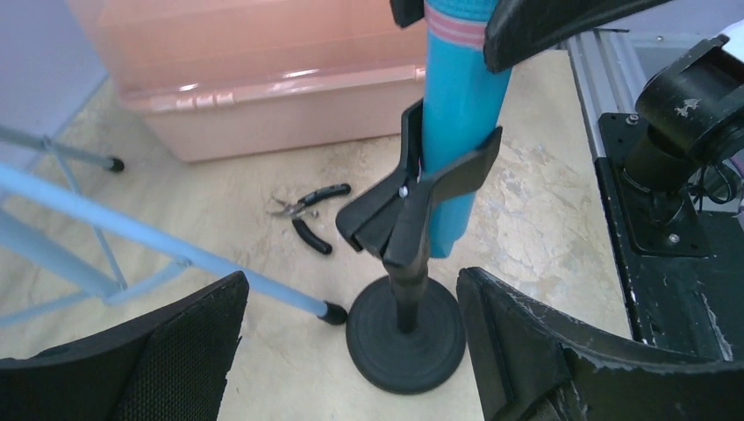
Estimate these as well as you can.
Considering only the image's vertical axis, the way the blue plastic toy microphone located at 463,89 lies from the black round-based holder located at 404,324 is up.
The correct sideways move for the gripper to line up with the blue plastic toy microphone located at 463,89 is to the right.
the depth move for the black round-based holder located at 404,324 to reach the blue plastic toy microphone located at 463,89, relative to the camera, is closer
In the image, the sideways direction toward the black round-based holder located at 404,324 for the gripper is right.
